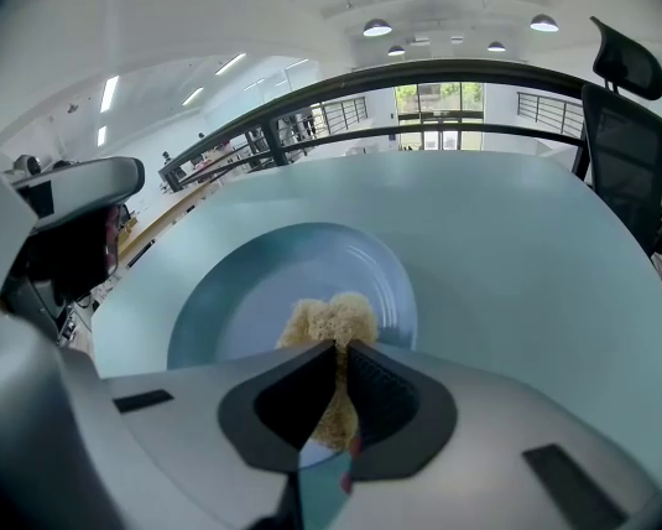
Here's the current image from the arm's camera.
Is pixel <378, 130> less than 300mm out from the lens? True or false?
false
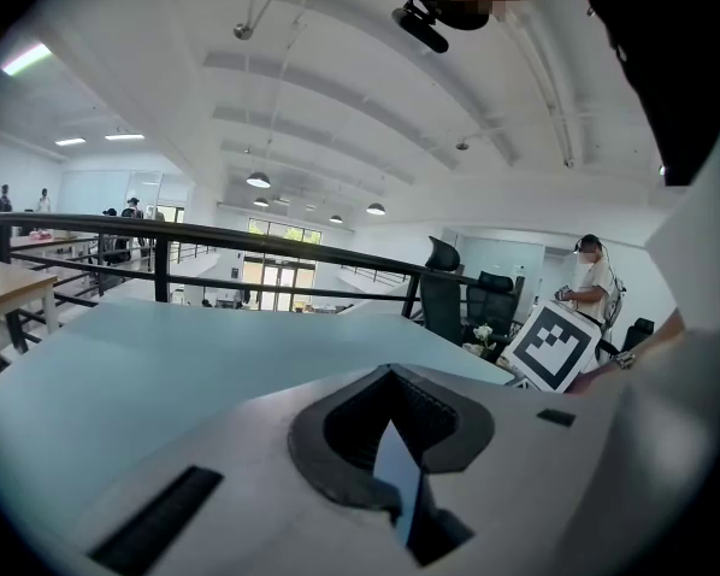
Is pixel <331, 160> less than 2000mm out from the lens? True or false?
false
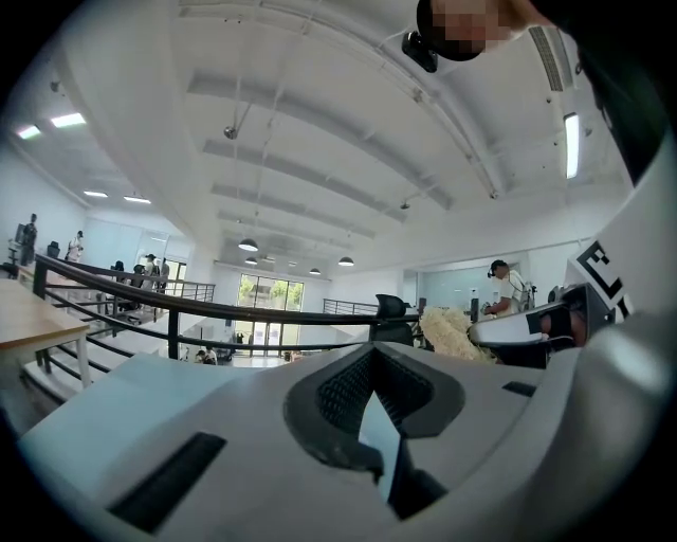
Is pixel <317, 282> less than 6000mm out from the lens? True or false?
false
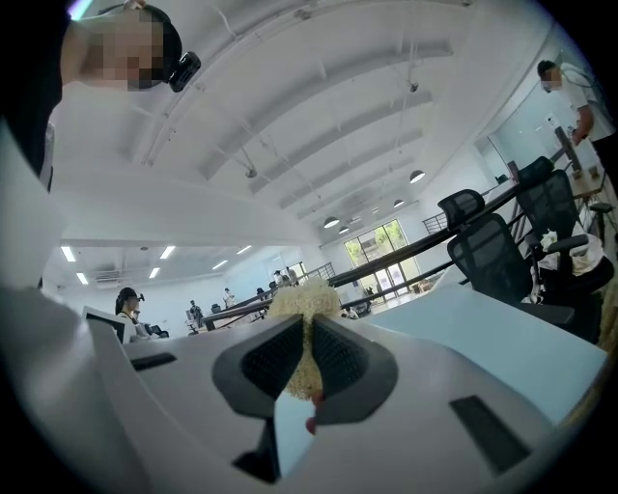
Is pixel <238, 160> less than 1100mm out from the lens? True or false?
false
